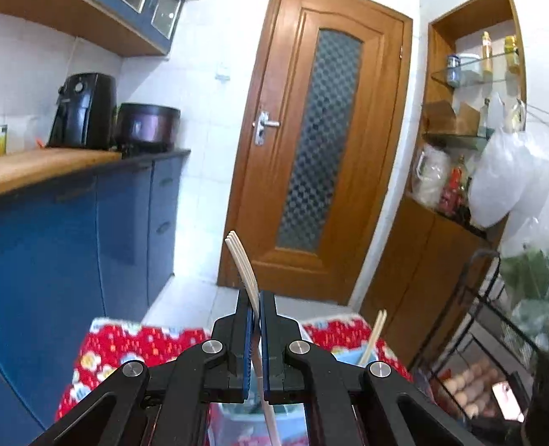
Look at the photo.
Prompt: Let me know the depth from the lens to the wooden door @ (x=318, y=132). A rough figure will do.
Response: roughly 129 cm

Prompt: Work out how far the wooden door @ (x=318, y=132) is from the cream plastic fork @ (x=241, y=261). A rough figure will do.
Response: roughly 130 cm

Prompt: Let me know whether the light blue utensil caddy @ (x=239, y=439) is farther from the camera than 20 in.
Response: nope

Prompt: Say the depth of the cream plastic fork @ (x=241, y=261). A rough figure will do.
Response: roughly 12 cm

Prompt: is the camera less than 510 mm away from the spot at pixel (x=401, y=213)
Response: nope

